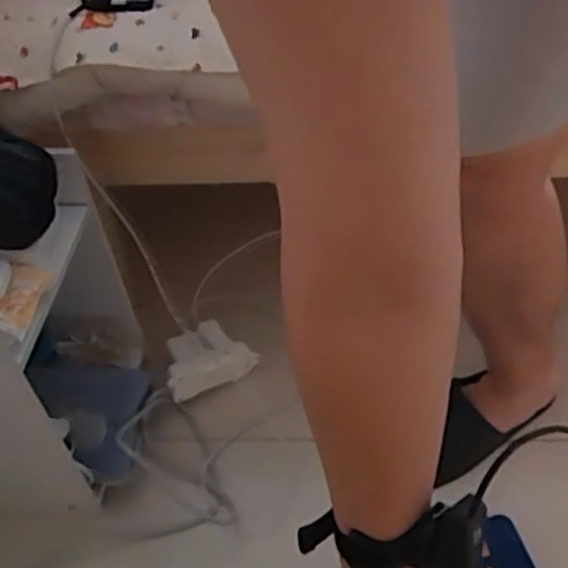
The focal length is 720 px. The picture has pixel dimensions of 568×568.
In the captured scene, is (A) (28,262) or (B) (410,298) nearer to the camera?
(B) (410,298)

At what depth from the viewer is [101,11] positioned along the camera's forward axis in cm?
81.6

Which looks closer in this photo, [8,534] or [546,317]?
[546,317]

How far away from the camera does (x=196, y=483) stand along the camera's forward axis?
0.958 meters

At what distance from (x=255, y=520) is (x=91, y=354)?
32.7 cm

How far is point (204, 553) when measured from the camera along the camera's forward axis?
0.934m

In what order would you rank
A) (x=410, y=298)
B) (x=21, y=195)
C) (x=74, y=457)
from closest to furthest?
(x=410, y=298), (x=21, y=195), (x=74, y=457)

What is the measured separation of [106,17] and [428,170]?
23.97 inches

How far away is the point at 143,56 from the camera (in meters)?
0.772

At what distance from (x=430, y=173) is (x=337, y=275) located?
0.219 ft

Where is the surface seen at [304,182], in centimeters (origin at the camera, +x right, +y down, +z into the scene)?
(1.0, -4.8, 33.5)

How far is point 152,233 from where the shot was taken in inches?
40.34

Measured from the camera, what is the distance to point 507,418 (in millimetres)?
917

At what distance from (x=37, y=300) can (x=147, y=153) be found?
276mm

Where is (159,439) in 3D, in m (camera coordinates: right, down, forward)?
(-0.169, 0.212, 1.002)

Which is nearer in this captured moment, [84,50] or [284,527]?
[84,50]

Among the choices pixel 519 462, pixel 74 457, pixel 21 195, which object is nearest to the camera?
pixel 21 195

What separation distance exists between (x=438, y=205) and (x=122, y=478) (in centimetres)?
69.9

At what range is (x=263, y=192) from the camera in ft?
3.843

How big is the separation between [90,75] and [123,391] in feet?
1.363

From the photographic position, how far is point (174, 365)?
1.008 m

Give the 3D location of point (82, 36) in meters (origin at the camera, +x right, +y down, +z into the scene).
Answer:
(-0.225, -0.278, 0.796)

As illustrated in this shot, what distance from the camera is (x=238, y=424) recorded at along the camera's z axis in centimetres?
101.5
